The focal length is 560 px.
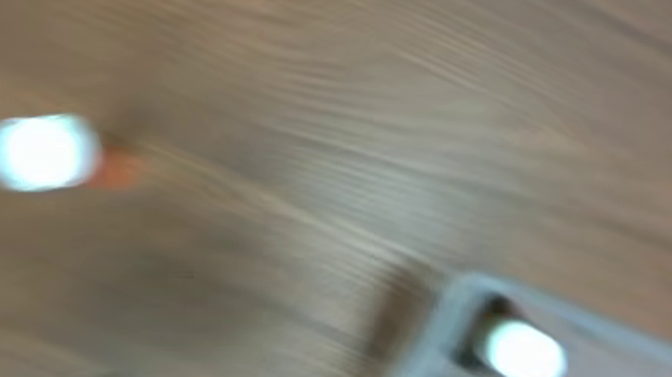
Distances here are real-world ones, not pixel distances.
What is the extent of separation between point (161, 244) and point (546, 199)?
27.5 centimetres

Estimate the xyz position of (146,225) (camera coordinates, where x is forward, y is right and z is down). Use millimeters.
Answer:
(381, -133, 26)

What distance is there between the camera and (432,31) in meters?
0.414

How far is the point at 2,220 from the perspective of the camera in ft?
1.202

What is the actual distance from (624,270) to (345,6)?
276mm

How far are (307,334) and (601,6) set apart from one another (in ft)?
1.022

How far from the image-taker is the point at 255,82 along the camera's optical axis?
39.5 cm

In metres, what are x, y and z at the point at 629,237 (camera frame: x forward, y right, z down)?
(0.432, 0.210, 0.037)

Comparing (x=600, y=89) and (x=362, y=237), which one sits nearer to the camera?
(x=362, y=237)

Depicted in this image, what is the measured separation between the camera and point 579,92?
428 mm

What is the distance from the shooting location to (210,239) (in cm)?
38.7

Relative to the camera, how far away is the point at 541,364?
298mm

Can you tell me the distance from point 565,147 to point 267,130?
0.697 ft

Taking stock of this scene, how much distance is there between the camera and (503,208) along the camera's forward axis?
41.8 centimetres

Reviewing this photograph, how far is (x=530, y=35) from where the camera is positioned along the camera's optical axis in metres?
0.424

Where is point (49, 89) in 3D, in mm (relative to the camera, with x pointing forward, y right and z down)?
(374, -198, -69)

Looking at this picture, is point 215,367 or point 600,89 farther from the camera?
point 600,89

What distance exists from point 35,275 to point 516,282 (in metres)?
0.343

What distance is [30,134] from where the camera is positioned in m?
0.246

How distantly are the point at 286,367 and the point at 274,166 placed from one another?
143 millimetres
